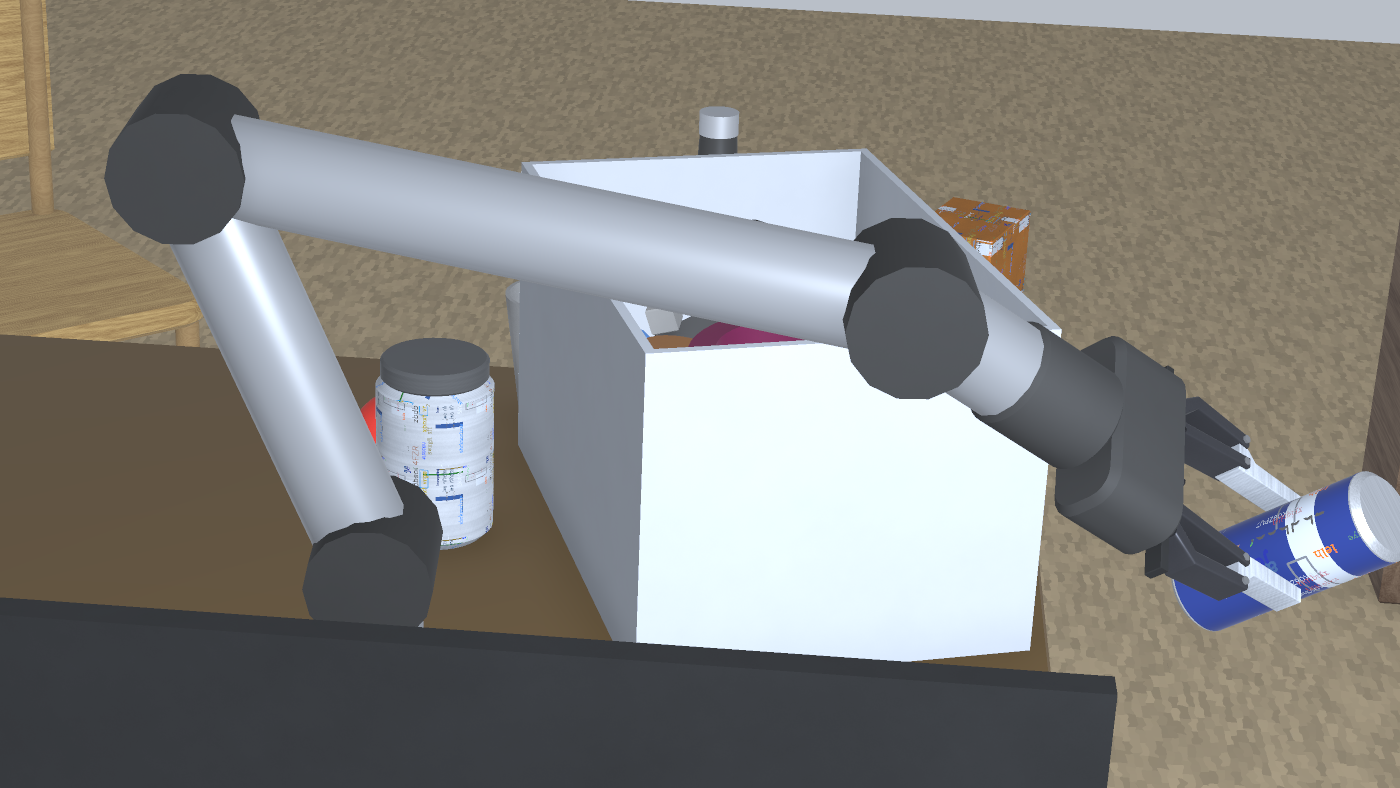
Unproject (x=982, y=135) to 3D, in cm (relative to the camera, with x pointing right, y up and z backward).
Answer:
(59.7, 54.7, -535.6)

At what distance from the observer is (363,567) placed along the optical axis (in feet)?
4.54

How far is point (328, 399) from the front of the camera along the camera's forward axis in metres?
1.37

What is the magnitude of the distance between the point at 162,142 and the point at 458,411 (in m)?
0.43

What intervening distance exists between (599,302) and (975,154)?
3.72 metres

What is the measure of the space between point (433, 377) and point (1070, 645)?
171.2cm

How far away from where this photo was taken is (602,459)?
1.61 meters

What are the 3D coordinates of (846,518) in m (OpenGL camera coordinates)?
(0.090, -0.076, -1.550)

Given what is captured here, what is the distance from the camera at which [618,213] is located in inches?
50.66

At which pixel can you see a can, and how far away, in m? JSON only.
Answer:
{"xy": [1309, 545], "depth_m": 1.395}

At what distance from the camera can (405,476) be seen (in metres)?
1.70

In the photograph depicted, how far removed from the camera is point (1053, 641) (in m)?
3.23

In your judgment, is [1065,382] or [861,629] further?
[861,629]

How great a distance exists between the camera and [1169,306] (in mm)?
4415

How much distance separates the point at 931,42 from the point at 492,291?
2062 millimetres

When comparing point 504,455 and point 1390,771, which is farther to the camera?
point 1390,771

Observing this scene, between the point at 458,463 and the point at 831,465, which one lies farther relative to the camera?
the point at 458,463

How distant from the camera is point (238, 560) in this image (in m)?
1.70
